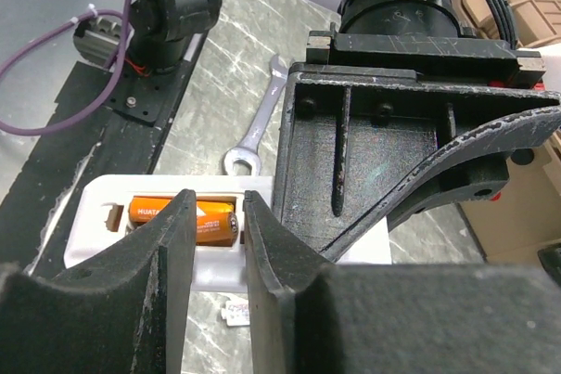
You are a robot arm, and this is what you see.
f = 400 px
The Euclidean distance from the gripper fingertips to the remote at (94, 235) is 5.7 centimeters.
